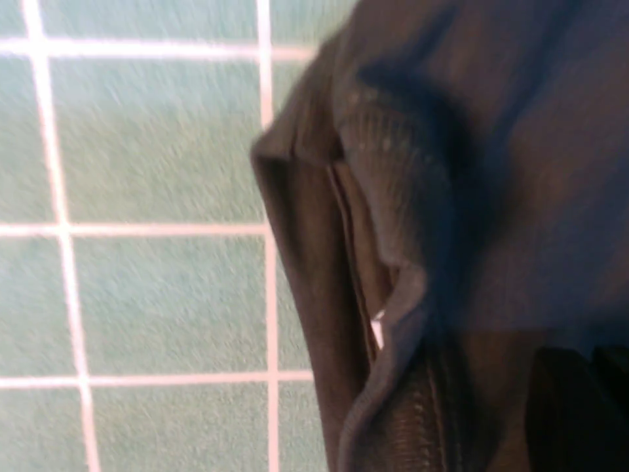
* **distance between pixel 253,339 and pixel 371,313 (centimetres):** 3
* **pixel 504,42 z-depth (centimetres):** 12
* **pixel 78,387 compared to pixel 569,446, nearer:** pixel 569,446
* **depth of pixel 253,339 (centimetres):** 15
* **camera-to-pixel 371,313 distance (centimetres):** 14
* **pixel 240,329 range from camera (centimetres):** 15
* **measured distance pixel 187,375 to pixel 569,446 (centimetres):** 10
* **dist pixel 240,329 to pixel 504,42 (centimetres):** 9
